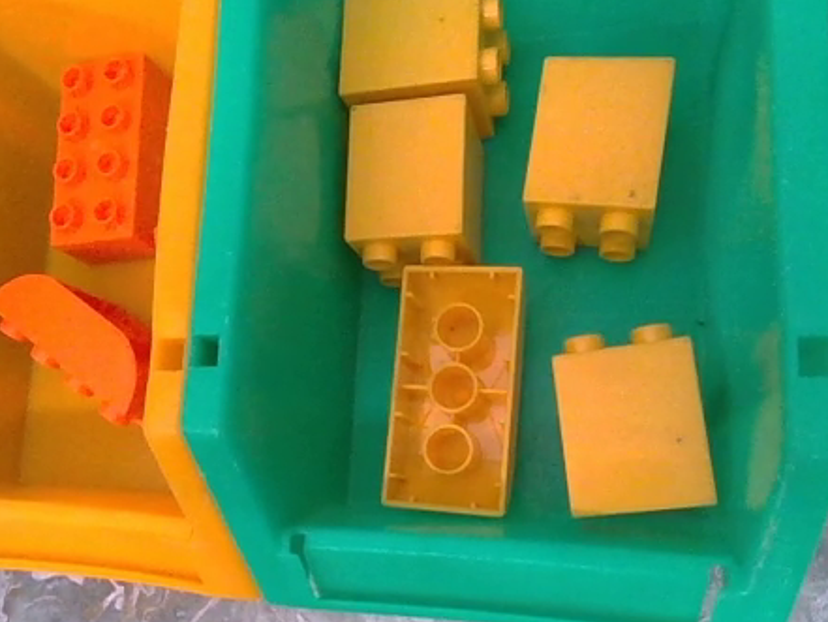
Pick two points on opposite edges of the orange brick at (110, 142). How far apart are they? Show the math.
Physical span ~ 6.6 cm
Edges: (99, 261), (118, 57)
Span in the image = sqrt((118 - 99)**2 + (261 - 57)**2) = 205 px
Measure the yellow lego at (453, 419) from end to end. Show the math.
Physical span ~ 6.3 cm
Edges: (445, 509), (467, 268)
Span in the image = sqrt((467 - 445)**2 + (509 - 268)**2) = 242 px
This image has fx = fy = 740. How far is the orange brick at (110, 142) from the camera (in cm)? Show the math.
Depth = focal length * physical span / span in the image = 740 * 6.6 / 205 = 23.8 cm
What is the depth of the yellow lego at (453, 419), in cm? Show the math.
Depth = focal length * physical span / span in the image = 740 * 6.3 / 242 = 19.3 cm
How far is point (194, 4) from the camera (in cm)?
16.5
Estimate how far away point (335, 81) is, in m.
0.197
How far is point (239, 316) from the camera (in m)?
0.151
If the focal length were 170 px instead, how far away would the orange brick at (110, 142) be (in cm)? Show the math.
Depth = focal length * physical span / span in the image = 170 * 6.6 / 205 = 5.5 cm
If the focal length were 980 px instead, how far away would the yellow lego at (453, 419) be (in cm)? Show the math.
Depth = focal length * physical span / span in the image = 980 * 6.3 / 242 = 25.5 cm
